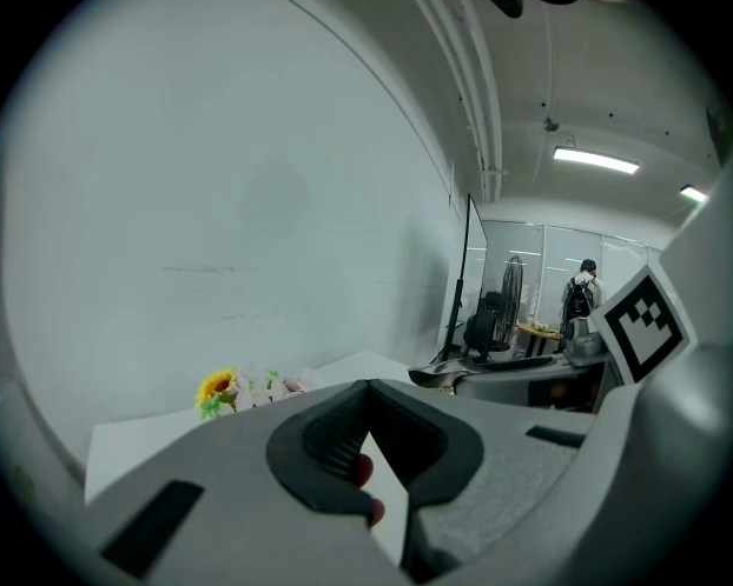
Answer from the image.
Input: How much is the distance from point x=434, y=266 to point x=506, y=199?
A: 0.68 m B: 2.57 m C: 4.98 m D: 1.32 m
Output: B
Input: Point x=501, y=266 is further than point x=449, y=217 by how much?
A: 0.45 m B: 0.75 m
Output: B
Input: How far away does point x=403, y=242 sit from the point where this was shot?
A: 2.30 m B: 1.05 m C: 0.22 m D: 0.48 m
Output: B
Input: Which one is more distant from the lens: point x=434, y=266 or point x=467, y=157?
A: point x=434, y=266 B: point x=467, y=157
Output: B
